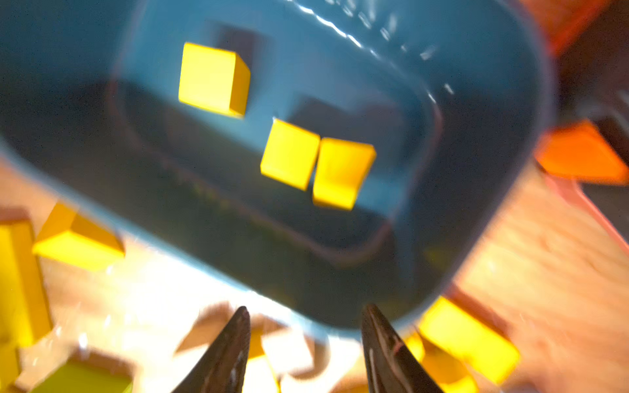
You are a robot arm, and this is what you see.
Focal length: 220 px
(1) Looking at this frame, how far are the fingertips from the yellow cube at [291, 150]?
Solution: 8.4 cm
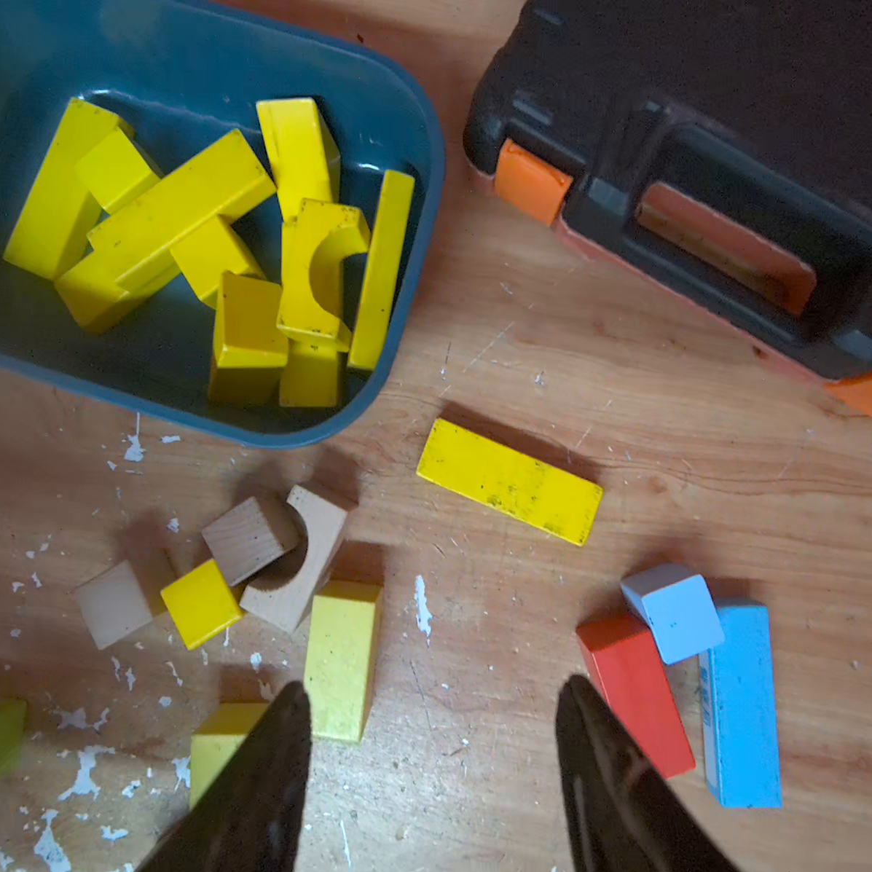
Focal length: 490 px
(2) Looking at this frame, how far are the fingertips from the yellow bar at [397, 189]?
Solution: 21.4 cm
